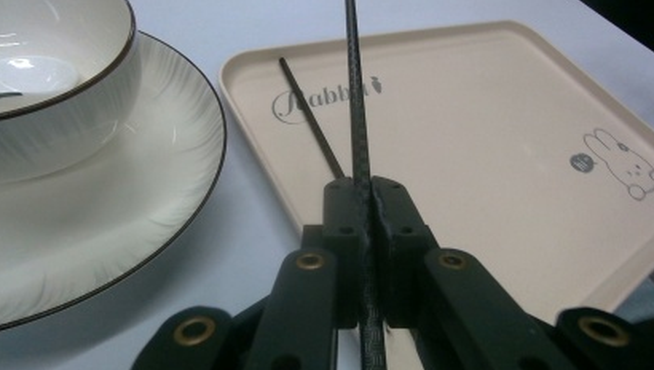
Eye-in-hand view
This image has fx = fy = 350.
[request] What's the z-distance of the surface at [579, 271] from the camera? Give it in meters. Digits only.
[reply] 0.230
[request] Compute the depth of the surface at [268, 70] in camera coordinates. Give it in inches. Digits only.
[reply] 10.3
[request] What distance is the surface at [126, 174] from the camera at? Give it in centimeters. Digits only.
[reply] 18.2
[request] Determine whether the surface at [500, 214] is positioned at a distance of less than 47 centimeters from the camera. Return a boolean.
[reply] True
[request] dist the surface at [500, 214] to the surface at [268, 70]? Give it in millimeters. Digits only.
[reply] 197
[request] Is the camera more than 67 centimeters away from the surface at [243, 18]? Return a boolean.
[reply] False
